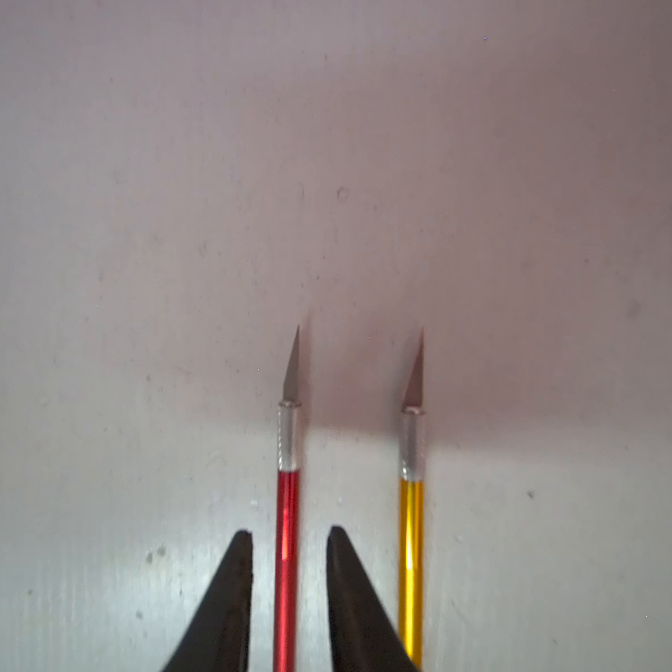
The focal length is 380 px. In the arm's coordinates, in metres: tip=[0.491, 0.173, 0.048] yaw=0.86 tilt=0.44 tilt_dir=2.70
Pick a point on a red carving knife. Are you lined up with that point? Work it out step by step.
Red carving knife: pixel (287, 525)
Spot straight below the gripper: (307, 489)
Gap right in the image ~ -0.007 m
Gap up in the image ~ -0.012 m
Image right, in the arm's axes = (cos(yaw), sin(yaw)) = (cos(0.86), sin(0.86)) = (0.652, 0.758)
Image up, in the arm's axes = (-sin(yaw), cos(yaw)) = (-0.758, 0.652)
Move = gap right * image right + gap up * image up = -0.007 * (0.652, 0.758) + (-0.012) * (-0.758, 0.652) = (0.005, -0.013) m
New position = tip + move = (0.491, 0.173) + (0.005, -0.013) = (0.496, 0.160) m
Length of the move = sqrt(0.005**2 + (-0.013)**2) = 0.014 m
Lined up (within 0.02 m)? 0.014 < 0.02, so yes
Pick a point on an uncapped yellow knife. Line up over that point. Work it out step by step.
Uncapped yellow knife: pixel (413, 541)
Spot straight below the gripper: (307, 489)
Gap right in the image ~ 0.035 m
Gap up in the image ~ -0.013 m
Image right, in the arm's axes = (cos(yaw), sin(yaw)) = (cos(0.86), sin(0.86)) = (0.652, 0.758)
Image up, in the arm's axes = (-sin(yaw), cos(yaw)) = (-0.758, 0.652)
Move = gap right * image right + gap up * image up = 0.035 * (0.652, 0.758) + (-0.013) * (-0.758, 0.652) = (0.033, 0.018) m
New position = tip + move = (0.491, 0.173) + (0.033, 0.018) = (0.524, 0.191) m
Length of the move = sqrt(0.033**2 + 0.018**2) = 0.038 m
Lined up before the move (within 0.02 m)? 0.038 >= 0.02, so no
